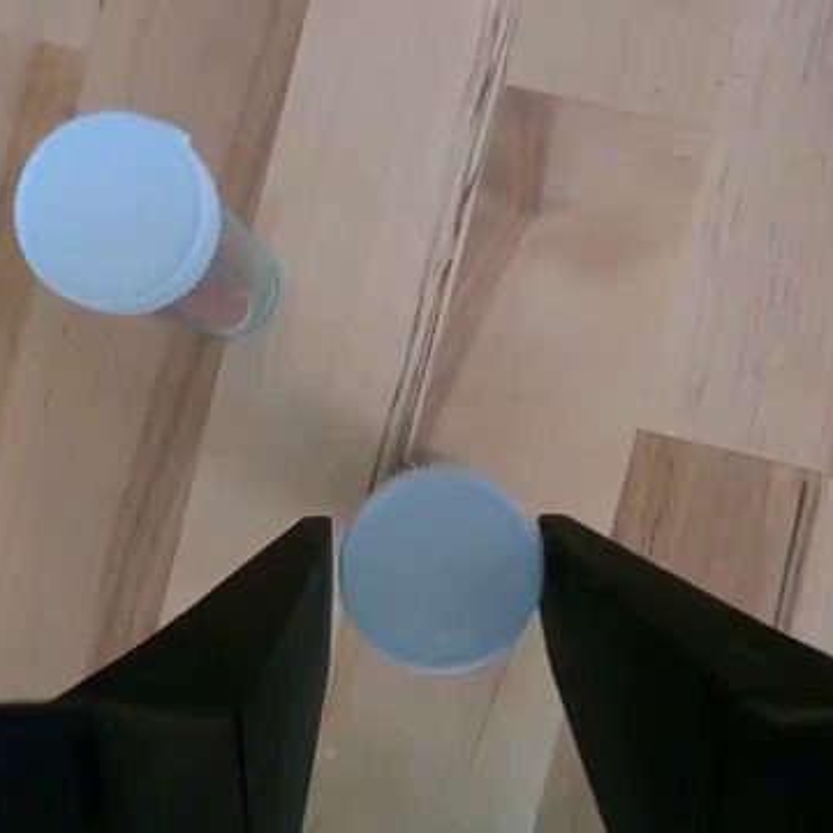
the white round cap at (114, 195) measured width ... 1.1 in
